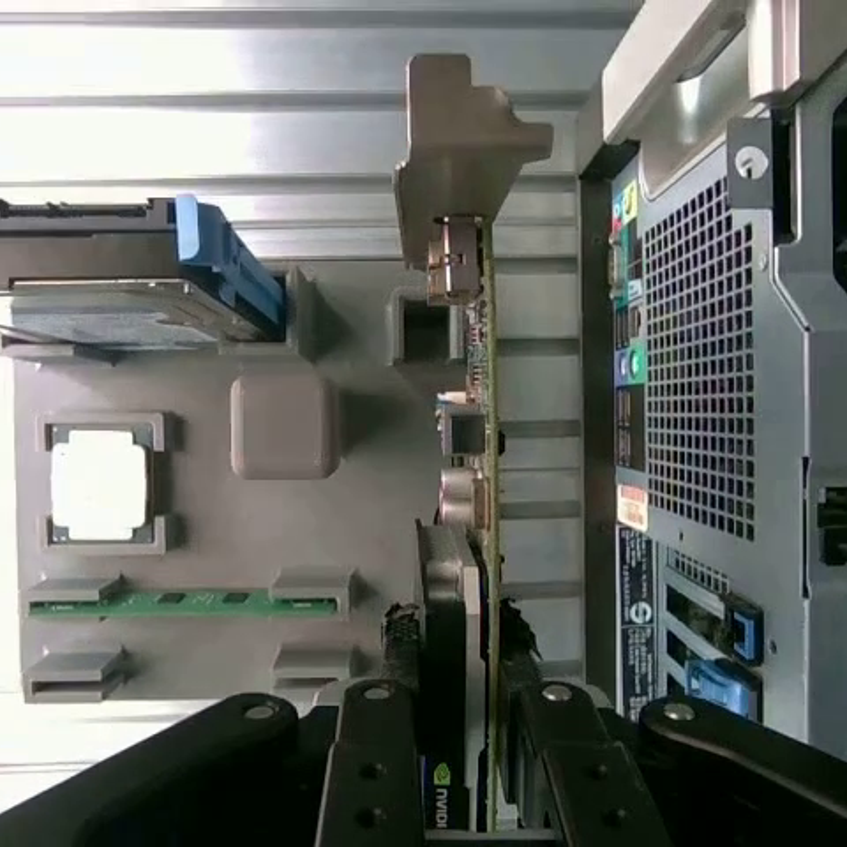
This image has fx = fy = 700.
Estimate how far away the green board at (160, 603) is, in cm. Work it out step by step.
Real span ≈ 13.5 cm
Opposite edges: (30, 603), (336, 603)
Span in pixels = 336 − 30 = 306 px
Distance = focal length × real span ÷ span in pixels = 700 × 13.5 ÷ 306 = 30.9 cm
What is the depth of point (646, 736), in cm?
9.9
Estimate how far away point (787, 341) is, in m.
0.179
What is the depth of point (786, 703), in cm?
18.3
